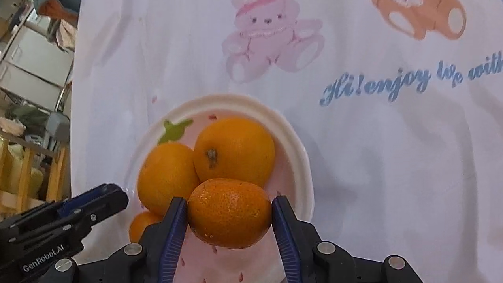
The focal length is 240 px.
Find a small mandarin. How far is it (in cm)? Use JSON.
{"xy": [229, 212], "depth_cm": 10.0}
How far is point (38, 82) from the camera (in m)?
1.788
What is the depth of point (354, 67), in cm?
17.0
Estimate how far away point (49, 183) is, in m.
1.222
